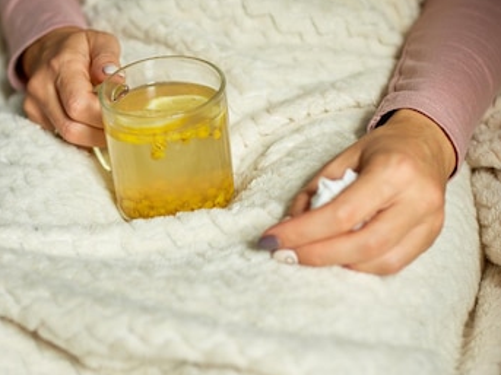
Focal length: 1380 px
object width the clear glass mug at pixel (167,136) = 86 millimetres
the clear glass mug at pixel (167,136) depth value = 856 millimetres
